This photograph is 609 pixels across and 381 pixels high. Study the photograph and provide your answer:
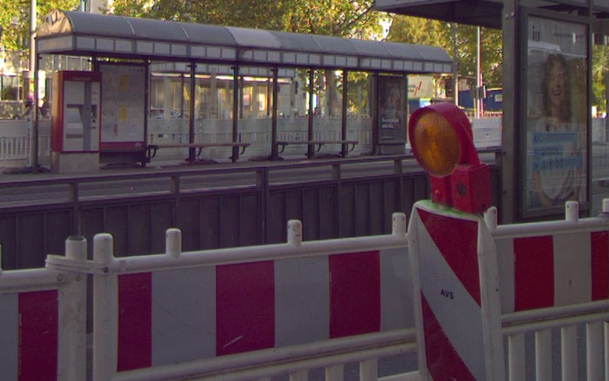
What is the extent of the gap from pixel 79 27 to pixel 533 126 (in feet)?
28.4

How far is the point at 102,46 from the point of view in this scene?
1455 centimetres

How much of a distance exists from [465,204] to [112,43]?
8804 millimetres

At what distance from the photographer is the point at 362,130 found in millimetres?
22028

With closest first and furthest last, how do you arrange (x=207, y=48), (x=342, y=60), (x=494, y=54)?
(x=494, y=54) → (x=207, y=48) → (x=342, y=60)

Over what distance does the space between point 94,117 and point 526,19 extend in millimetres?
9616

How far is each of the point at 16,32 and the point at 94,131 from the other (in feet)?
118

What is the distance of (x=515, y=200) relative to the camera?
23.8 feet

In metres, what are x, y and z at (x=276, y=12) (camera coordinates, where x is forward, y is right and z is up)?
(45.61, -1.74, 10.59)

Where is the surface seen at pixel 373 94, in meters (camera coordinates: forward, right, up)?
(21.55, 1.93, 2.65)

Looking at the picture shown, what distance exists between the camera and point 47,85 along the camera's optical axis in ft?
46.6

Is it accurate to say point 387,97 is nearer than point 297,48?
No

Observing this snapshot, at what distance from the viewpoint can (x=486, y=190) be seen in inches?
277

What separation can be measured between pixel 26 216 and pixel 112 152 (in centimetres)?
679

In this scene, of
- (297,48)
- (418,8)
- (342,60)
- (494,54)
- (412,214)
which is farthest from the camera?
(342,60)

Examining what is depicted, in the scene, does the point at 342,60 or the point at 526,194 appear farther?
the point at 342,60

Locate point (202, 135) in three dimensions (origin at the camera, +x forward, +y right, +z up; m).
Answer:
(17.77, -2.46, 1.26)

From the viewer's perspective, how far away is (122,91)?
612 inches

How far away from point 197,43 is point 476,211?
9.43 m

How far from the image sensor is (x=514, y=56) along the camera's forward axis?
7.15 m

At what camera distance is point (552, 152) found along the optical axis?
7.71m

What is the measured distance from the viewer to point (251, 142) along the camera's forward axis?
18.8m

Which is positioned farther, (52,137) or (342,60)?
(342,60)
